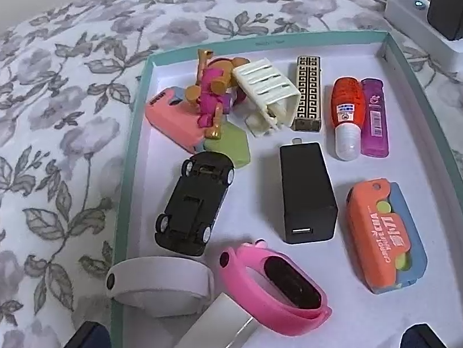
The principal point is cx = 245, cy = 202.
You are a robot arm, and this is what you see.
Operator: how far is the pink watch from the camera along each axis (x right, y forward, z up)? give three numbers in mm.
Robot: [29, 177, -46]
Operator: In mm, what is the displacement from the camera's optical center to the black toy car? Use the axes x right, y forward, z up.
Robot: [-41, 210, -2]
